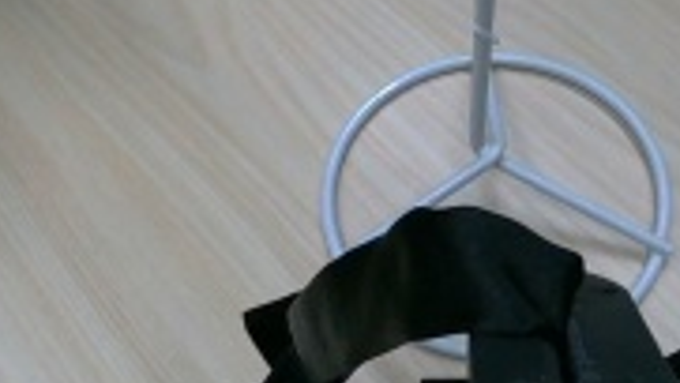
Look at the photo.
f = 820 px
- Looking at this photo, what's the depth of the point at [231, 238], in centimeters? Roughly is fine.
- The camera is 32 cm from the point at [231, 238].
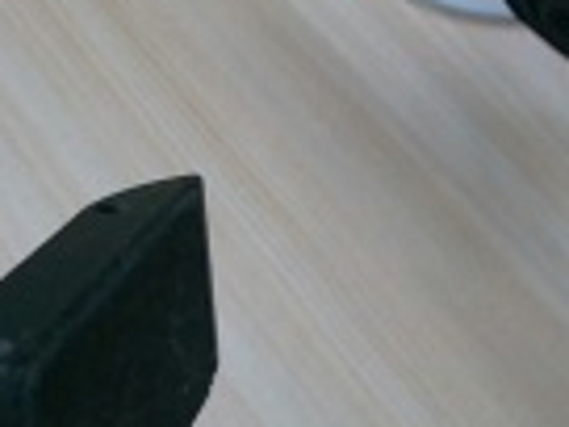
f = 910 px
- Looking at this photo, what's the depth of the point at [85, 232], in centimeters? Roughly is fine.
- The camera is 9 cm from the point at [85, 232].
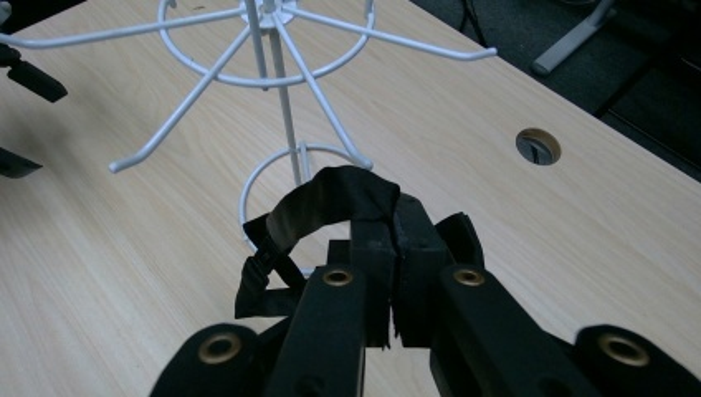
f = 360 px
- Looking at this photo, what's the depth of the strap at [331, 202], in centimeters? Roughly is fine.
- The camera is 11 cm from the strap at [331, 202].
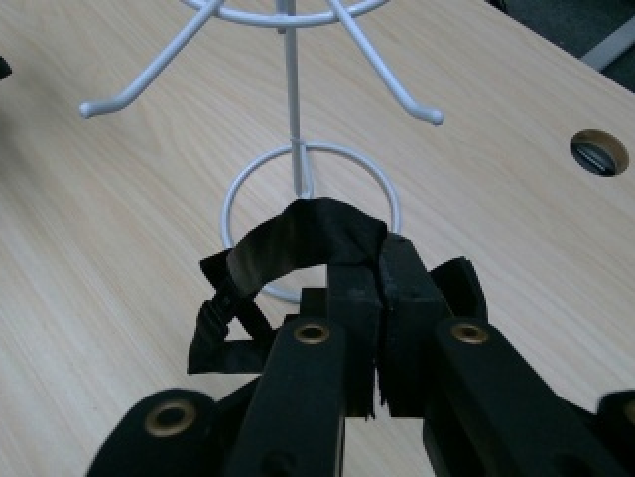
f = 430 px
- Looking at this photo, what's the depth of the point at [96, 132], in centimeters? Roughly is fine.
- The camera is 37 cm from the point at [96, 132].
